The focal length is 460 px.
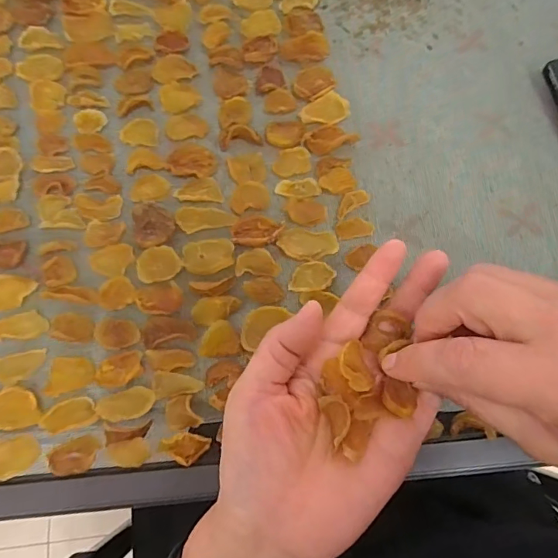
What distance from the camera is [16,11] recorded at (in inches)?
15.23

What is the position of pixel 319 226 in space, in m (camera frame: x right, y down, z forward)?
(0.029, -0.038, 0.324)

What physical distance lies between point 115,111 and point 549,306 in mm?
334

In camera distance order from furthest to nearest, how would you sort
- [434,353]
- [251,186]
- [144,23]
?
[144,23], [251,186], [434,353]

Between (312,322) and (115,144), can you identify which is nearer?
(312,322)

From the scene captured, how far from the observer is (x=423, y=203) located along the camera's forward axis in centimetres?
33.2

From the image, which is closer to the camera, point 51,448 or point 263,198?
point 51,448

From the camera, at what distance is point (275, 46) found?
1.196 feet

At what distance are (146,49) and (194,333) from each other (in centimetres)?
23.6

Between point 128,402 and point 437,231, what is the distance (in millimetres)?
240

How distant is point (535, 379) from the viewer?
0.534 ft

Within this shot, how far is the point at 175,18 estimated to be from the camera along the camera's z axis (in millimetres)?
375

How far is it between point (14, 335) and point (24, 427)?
0.060m

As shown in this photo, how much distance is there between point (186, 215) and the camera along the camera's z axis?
0.329m

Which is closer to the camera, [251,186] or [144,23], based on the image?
[251,186]

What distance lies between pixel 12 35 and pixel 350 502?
427 mm

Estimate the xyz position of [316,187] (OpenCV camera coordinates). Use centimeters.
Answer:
(2.8, -6.7, 33.3)

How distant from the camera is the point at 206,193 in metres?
0.336

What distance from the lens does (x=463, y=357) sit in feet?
0.582

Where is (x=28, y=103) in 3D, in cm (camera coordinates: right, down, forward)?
(-19.5, -13.8, 37.1)

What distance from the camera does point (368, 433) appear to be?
8.70 inches

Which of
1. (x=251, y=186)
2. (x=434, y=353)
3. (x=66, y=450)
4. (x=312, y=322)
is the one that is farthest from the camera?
(x=251, y=186)
